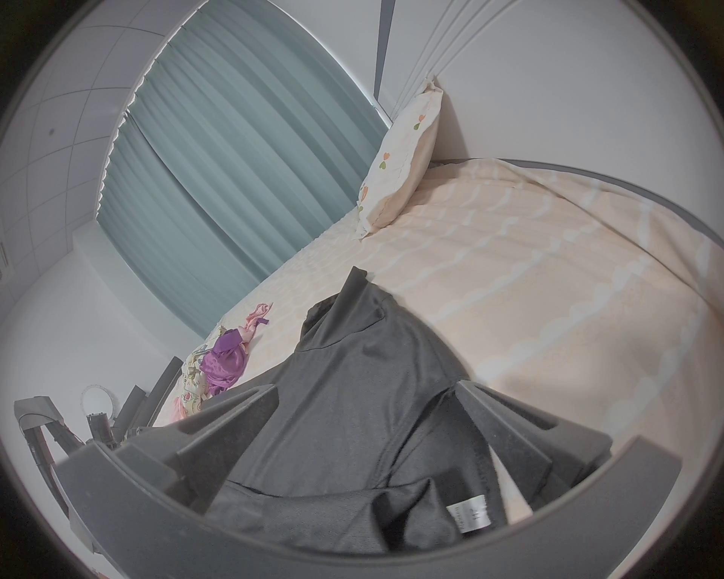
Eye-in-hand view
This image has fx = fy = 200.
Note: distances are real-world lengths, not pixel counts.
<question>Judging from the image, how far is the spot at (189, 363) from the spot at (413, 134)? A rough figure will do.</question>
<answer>34 inches</answer>
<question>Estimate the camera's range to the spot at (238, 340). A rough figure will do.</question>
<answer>18 inches</answer>
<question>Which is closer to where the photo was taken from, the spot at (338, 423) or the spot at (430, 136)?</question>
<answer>the spot at (338, 423)</answer>
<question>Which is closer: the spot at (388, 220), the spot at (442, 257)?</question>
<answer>the spot at (442, 257)</answer>
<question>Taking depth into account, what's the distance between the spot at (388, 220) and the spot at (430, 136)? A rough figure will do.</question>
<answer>9 inches</answer>
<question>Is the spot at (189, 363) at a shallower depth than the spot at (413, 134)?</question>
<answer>no</answer>
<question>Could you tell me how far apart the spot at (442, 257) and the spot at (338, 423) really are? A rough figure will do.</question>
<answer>9 inches</answer>
